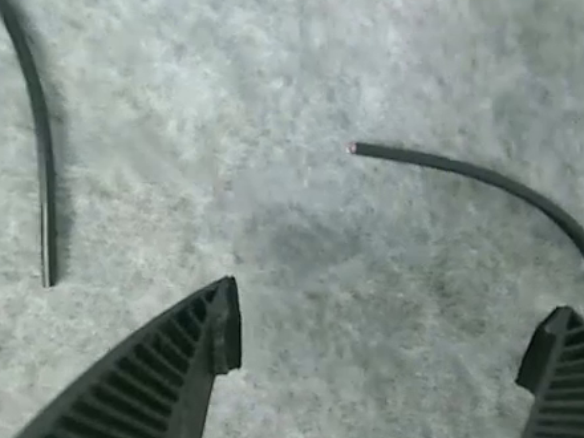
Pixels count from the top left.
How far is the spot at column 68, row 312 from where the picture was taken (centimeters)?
14.9
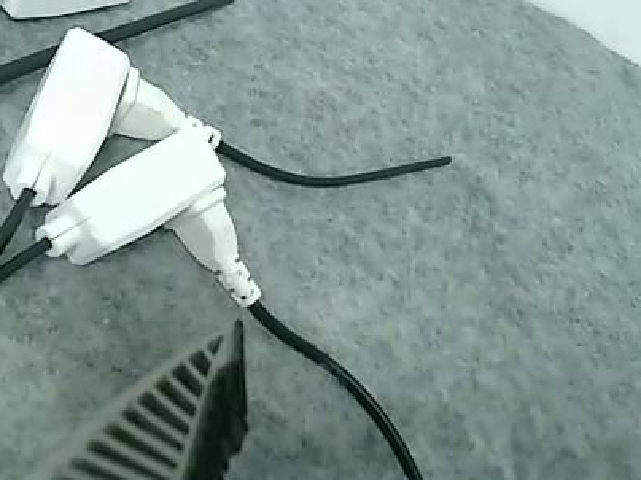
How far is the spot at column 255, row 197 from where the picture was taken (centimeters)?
26.5
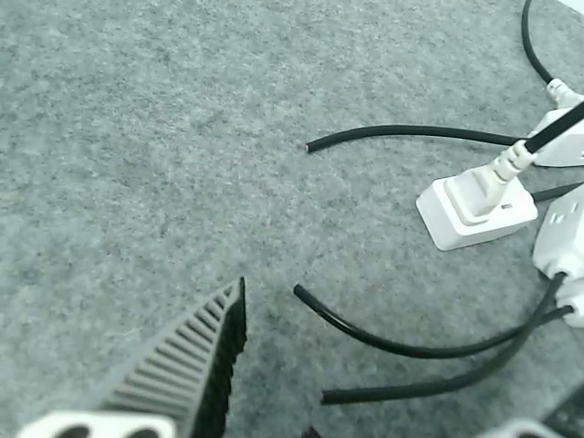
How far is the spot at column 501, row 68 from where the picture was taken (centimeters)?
27.4
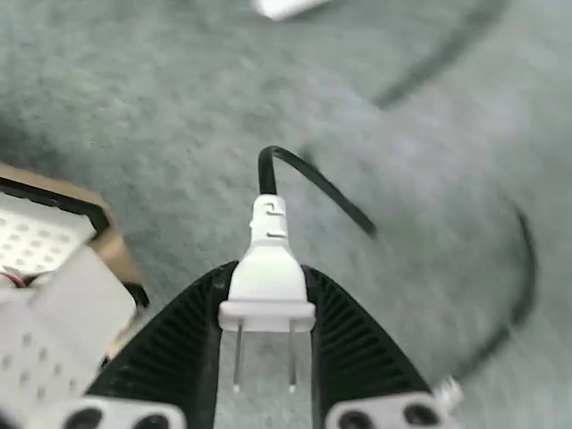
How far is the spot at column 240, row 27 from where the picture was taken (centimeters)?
16.7
